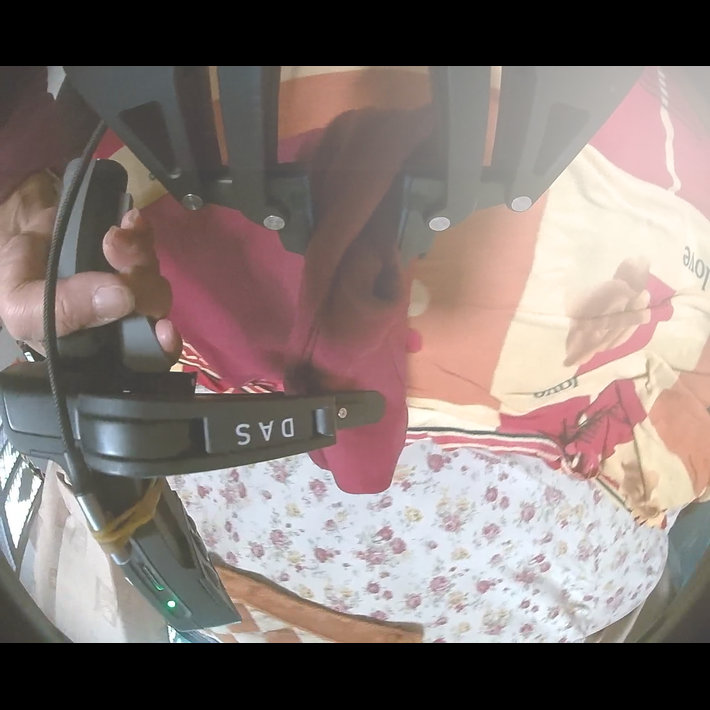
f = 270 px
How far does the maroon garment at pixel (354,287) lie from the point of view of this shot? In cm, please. 9.2 centimetres
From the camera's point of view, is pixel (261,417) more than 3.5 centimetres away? yes
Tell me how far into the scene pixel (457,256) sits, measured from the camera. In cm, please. 17.1 centimetres
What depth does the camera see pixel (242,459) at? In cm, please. 6.3 centimetres
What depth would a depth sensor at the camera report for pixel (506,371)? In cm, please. 23.5 centimetres
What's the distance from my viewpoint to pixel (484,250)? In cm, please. 16.1 centimetres
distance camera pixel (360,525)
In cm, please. 31.7 centimetres
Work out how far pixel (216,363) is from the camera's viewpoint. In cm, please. 32.4 centimetres
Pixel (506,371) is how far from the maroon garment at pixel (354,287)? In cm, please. 21.0 centimetres
